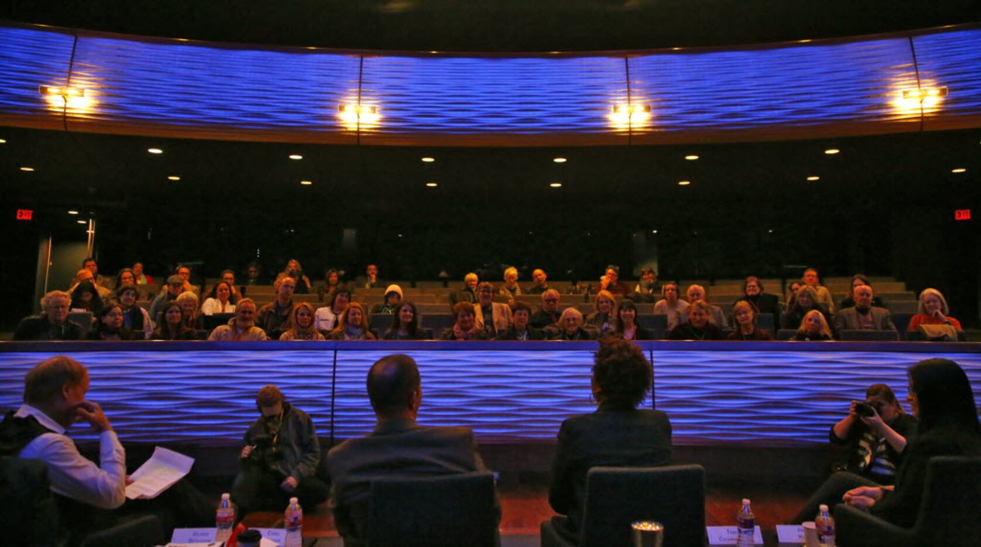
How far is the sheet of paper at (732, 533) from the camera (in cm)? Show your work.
Opposite edges: (707, 536), (762, 536)
Physical size ≈ 23.1 cm
Size in pixels = 762 − 707 = 55 px
Focal length ≈ 610 px
Depth = focal length × physical size / size in pixels = 610 × 23.1 / 55 = 256.2 cm
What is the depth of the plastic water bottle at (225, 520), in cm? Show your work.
Opposite edges: (225, 493), (224, 543)
Physical size ≈ 18.1 cm
Size in pixels = √((225 − 224)² + (543 − 493)²) = 50 px
Depth = focal length × physical size / size in pixels = 610 × 18.1 / 50 = 220.8 cm
